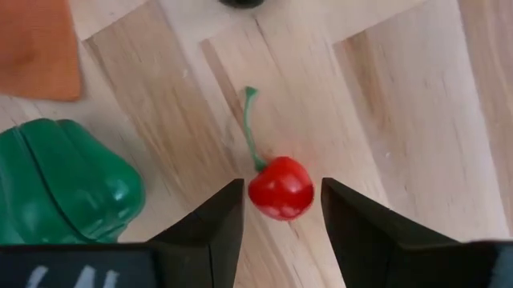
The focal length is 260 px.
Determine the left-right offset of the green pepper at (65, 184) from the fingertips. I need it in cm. left 7.7 centimetres
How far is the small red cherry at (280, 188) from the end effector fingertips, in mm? 6 millimetres
